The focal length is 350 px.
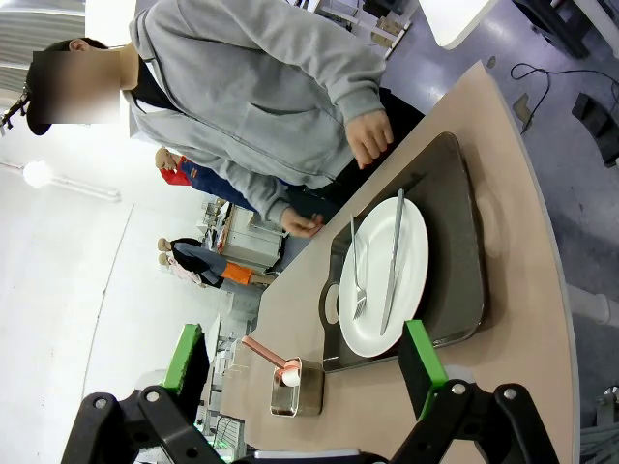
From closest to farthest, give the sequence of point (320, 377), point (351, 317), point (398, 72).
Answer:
point (351, 317), point (320, 377), point (398, 72)

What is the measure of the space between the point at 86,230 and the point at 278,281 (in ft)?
17.308

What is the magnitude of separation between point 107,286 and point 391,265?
18.186 ft

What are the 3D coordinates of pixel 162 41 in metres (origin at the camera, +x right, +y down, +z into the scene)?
(-0.283, -0.379, 0.560)

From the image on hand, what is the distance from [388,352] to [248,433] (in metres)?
0.850

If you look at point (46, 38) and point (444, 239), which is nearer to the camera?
point (444, 239)

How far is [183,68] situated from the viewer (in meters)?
0.599

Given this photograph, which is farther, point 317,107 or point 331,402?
point 317,107

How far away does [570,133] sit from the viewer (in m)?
1.063

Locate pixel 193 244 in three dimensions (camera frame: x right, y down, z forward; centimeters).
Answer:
(-152.7, 7.6, 444.2)

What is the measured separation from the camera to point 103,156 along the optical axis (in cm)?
462.3

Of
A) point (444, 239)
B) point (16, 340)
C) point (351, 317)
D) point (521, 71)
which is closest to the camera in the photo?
point (444, 239)

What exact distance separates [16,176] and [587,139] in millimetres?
7325

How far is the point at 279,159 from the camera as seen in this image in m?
0.758

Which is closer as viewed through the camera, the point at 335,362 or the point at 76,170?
the point at 335,362

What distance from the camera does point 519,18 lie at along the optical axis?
1.376 meters

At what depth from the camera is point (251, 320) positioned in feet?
19.026

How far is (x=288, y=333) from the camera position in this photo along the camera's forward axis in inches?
37.75

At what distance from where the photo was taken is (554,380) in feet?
0.795

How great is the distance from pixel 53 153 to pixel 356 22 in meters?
4.844

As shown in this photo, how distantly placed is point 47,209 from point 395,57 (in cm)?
570.9

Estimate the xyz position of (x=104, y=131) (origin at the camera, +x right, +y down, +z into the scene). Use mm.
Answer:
(-2883, -1492, 4195)

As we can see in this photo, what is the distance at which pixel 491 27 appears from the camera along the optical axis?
1.603 m
